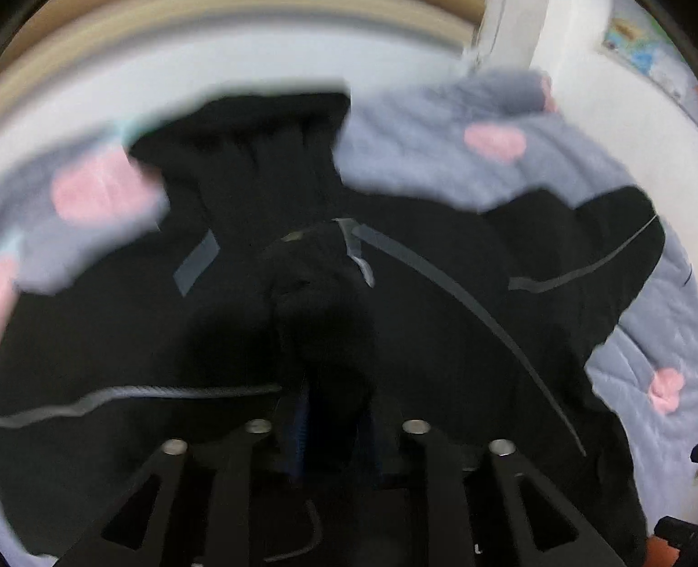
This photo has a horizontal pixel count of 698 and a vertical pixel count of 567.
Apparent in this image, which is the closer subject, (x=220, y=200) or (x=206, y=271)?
(x=206, y=271)

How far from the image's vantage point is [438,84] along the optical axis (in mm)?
549

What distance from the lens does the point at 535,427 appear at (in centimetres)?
18.3

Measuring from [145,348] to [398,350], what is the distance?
18.9cm

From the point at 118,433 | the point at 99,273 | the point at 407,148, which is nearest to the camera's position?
the point at 118,433

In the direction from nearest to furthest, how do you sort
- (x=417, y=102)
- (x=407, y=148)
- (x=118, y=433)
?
(x=118, y=433), (x=407, y=148), (x=417, y=102)

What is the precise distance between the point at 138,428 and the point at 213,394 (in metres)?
0.06

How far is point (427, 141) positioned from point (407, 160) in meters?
0.09

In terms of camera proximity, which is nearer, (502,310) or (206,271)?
(206,271)

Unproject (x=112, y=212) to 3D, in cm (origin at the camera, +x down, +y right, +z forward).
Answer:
(-9.3, -28.9, 24.9)

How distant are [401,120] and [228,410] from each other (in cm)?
51.8

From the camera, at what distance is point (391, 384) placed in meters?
0.19

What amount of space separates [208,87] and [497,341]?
604 mm

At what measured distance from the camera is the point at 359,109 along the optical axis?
1.484 ft

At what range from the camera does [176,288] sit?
0.19 m

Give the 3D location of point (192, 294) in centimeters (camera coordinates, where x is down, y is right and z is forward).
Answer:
(0.7, -12.0, 19.4)

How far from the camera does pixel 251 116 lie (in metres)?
0.29

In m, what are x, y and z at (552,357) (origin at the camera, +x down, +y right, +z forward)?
(0.071, 0.207, 0.225)

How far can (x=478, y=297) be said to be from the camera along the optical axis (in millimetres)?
247

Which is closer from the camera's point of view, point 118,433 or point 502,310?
point 118,433

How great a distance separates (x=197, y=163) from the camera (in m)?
0.27

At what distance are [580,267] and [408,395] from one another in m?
0.30

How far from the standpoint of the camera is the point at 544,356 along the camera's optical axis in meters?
0.22
